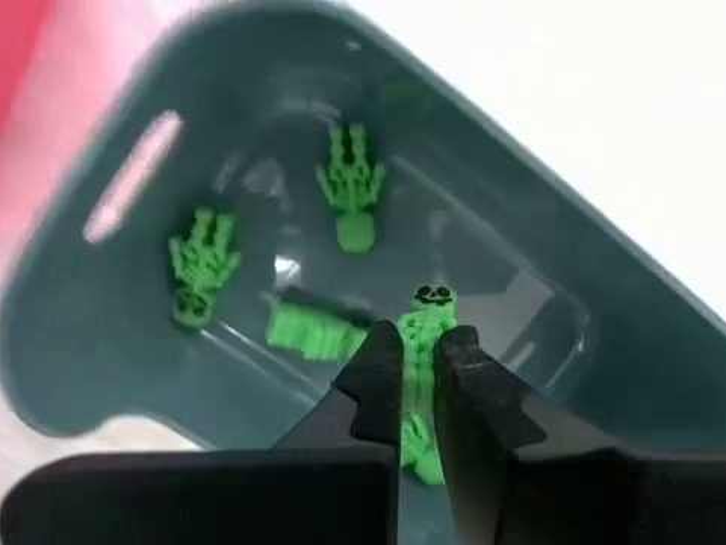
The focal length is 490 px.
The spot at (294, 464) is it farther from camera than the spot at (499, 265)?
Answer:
No.
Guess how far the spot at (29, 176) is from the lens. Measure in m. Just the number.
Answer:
0.146
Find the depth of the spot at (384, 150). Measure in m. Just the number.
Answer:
0.141
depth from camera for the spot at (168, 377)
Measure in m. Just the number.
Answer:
0.136
